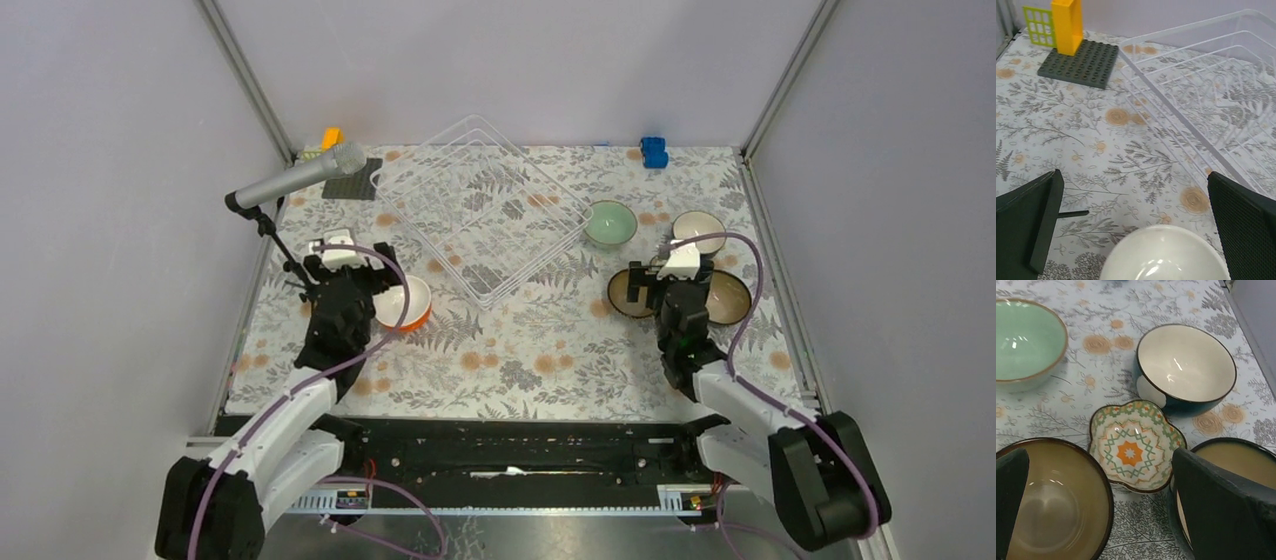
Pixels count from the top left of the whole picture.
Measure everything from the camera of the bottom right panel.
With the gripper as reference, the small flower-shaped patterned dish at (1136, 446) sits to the right.
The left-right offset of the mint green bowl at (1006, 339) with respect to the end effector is 4.4 inches to the left.
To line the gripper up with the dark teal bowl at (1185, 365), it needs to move 4.3 inches to the right.
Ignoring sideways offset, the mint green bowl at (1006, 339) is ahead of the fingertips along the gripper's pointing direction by 7.3 inches.
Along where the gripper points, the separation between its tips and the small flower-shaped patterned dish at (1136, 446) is 2.9 inches.
